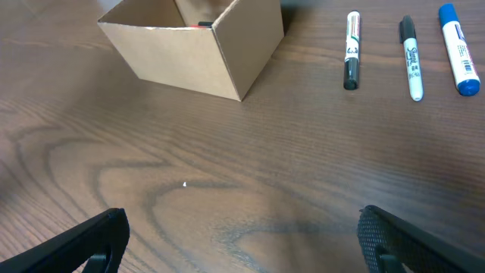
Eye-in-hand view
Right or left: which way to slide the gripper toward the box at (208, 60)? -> left
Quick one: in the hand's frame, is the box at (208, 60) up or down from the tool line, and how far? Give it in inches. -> up: 1.4
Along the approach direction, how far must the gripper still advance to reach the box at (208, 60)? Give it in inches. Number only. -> 7.8
